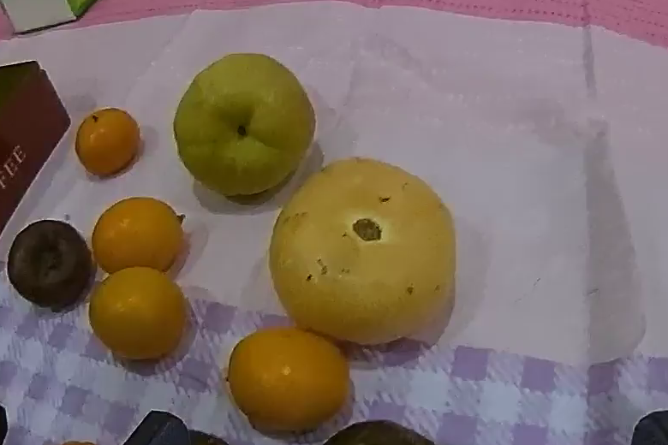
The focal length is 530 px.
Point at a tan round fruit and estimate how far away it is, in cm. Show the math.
Position in the image: (363, 244)
Endpoints: (272, 233), (454, 269)
Apparent span = sqrt((454 - 272)^2 + (269 - 233)^2) = 186 px
Real span ≈ 6.2 cm
Depth = focal length * real span / apparent span = 530 * 6.2 / 186 = 17.7 cm
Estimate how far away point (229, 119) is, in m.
0.21
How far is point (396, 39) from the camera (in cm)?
31.2
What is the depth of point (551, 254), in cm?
21.6
